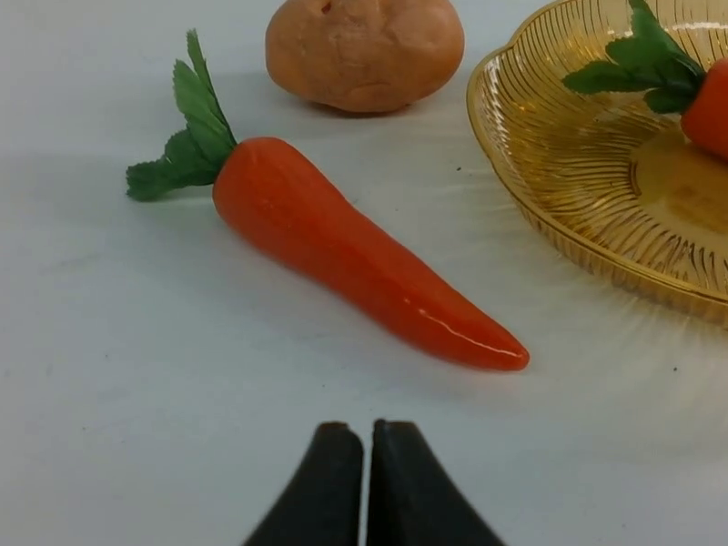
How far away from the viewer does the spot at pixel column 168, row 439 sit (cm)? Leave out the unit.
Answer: 26
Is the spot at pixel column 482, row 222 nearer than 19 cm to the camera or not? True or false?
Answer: False.
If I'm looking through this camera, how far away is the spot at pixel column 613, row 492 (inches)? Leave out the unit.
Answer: 10
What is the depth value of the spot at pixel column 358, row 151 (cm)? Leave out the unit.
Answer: 38
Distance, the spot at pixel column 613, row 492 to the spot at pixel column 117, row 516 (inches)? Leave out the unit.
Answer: 6
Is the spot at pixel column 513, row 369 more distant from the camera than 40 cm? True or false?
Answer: False.
